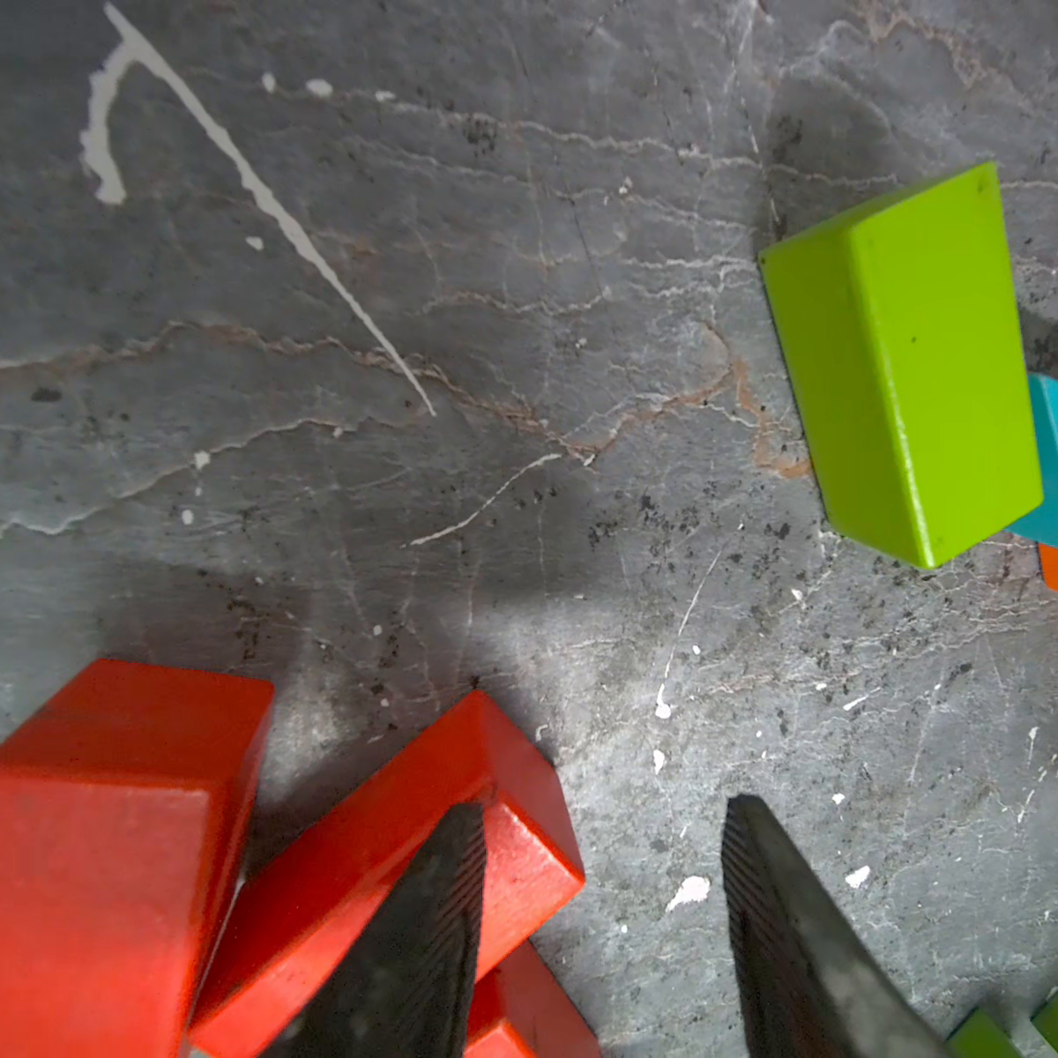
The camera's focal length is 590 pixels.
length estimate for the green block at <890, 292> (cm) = 6.1
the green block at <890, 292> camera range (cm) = 9.6
